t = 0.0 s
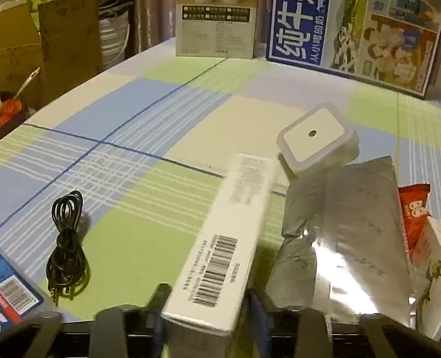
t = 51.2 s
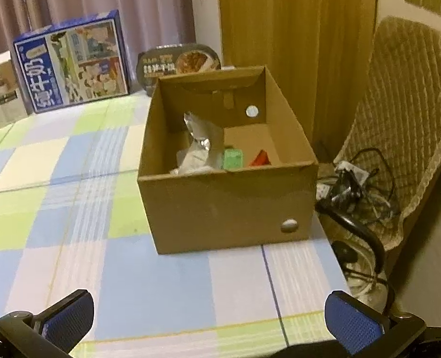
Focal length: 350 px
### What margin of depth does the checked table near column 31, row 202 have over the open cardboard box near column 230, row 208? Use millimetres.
The gap is 160 mm.

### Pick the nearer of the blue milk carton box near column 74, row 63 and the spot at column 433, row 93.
I'd say the spot at column 433, row 93.

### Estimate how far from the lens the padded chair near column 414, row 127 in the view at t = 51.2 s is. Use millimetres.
It's about 802 mm away.

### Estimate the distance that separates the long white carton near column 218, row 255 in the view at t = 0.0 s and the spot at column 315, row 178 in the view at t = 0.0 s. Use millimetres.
The distance is about 149 mm.

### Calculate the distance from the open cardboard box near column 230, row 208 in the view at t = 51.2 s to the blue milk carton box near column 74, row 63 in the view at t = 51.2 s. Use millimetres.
Straight line: 650 mm.

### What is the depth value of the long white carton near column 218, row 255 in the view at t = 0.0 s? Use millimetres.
Maybe 126 mm.

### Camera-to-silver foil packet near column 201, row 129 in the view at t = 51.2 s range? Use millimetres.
Around 555 mm.

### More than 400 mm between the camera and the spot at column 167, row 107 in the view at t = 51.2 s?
yes

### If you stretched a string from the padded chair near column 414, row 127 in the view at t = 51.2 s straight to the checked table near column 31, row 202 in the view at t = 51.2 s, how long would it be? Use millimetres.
888 mm or so.

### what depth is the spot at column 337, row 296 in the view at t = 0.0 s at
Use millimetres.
That's 159 mm.

